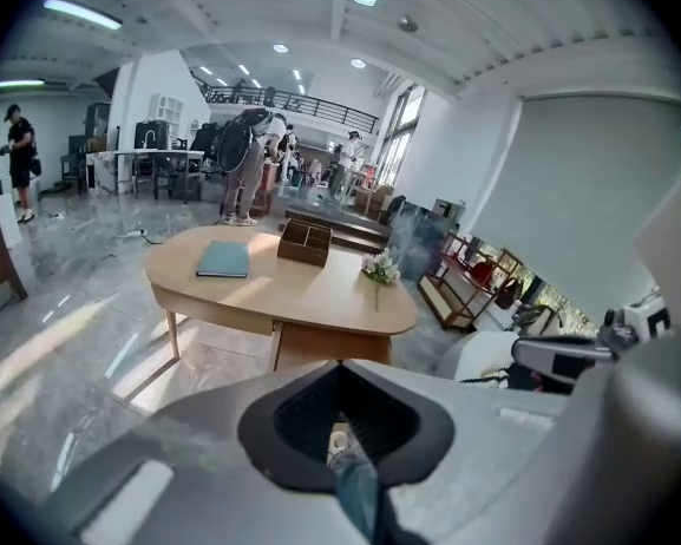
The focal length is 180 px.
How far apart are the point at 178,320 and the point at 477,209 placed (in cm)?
259.8

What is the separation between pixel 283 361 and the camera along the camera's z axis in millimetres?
442

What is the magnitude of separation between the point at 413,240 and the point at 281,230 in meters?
1.510

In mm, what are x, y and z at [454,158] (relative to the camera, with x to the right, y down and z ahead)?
(1477, -1457, 1827)

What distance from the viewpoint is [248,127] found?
4.077ft

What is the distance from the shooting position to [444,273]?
181.9 cm

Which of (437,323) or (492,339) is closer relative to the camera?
(492,339)

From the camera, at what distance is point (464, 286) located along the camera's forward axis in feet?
5.106

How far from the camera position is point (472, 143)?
153.5 cm

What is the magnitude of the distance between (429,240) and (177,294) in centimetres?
194.1

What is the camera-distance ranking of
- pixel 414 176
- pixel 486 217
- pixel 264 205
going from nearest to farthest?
pixel 486 217
pixel 264 205
pixel 414 176

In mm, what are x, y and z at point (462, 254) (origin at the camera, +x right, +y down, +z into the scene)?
(1376, -205, 1793)

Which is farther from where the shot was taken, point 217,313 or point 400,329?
point 400,329

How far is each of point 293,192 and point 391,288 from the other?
3.353m

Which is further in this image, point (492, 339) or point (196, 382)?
point (492, 339)

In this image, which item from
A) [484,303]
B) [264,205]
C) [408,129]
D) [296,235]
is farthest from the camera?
[408,129]

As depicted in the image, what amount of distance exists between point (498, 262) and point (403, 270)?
0.952 m

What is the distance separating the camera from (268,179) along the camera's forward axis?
6.749ft

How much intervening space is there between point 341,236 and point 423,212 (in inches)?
42.00

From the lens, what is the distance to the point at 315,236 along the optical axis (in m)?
0.719

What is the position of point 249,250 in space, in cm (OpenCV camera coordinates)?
(-34.6, -8.3, 62.9)

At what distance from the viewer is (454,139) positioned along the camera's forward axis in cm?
181.8

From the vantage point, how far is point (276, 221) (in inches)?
91.04
